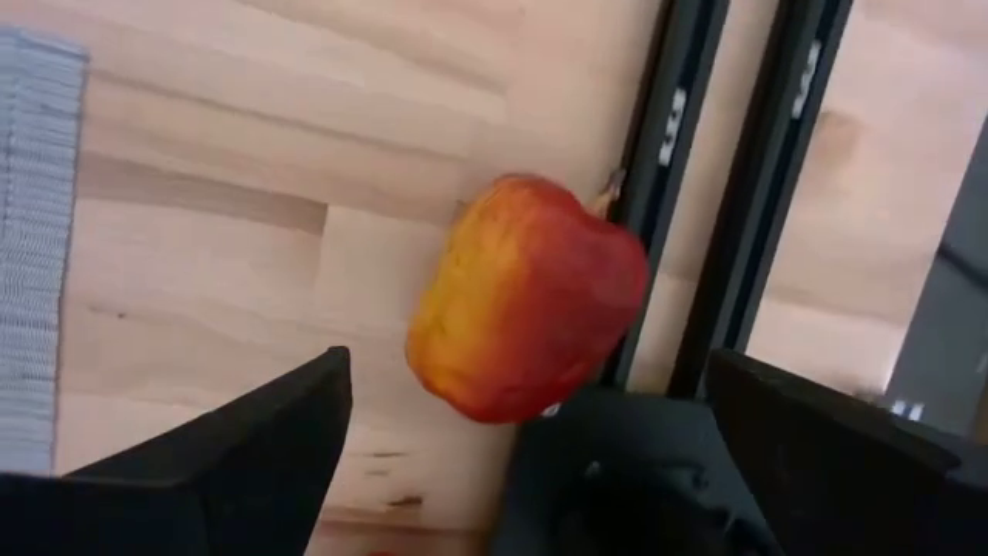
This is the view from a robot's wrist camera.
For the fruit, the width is 6.3 cm.
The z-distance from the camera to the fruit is 15.0 cm.
